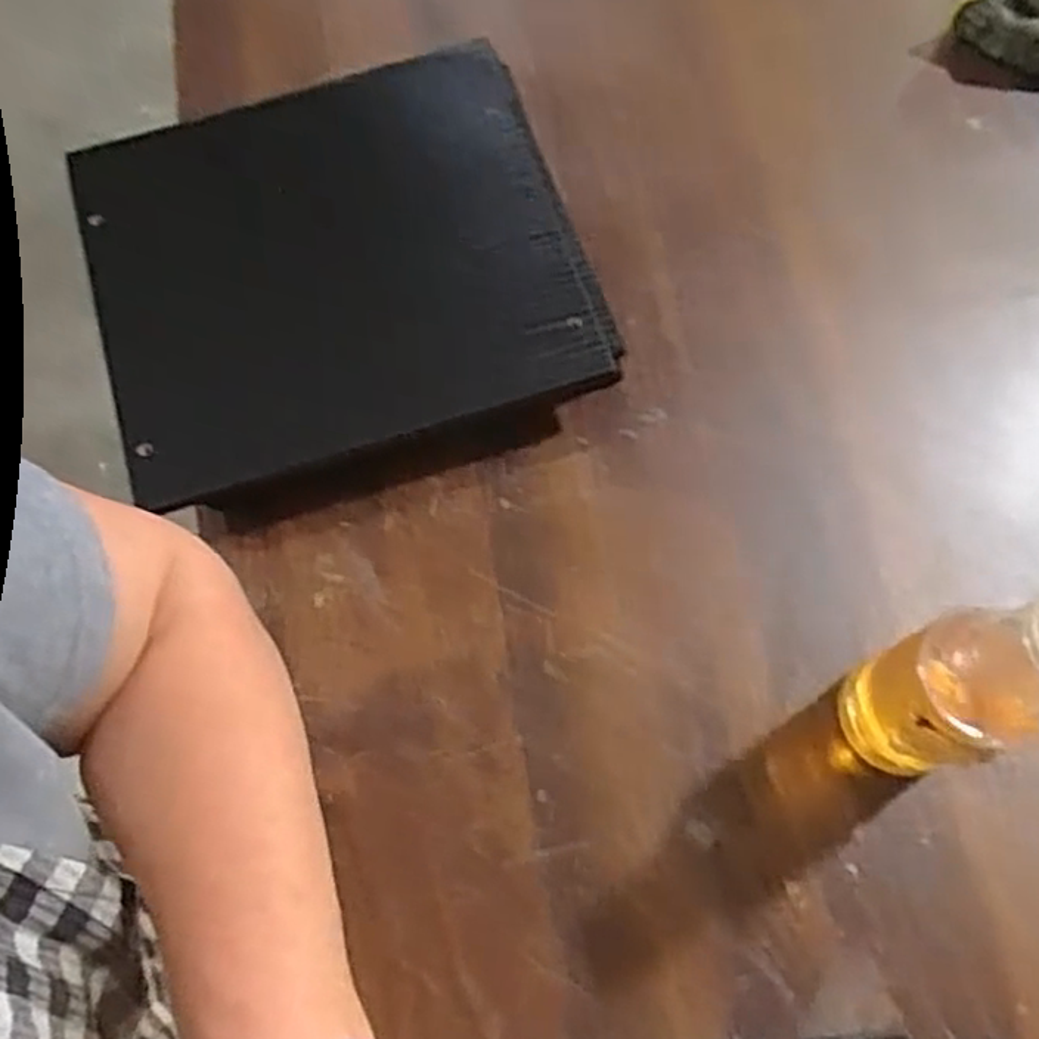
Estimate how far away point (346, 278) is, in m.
0.58
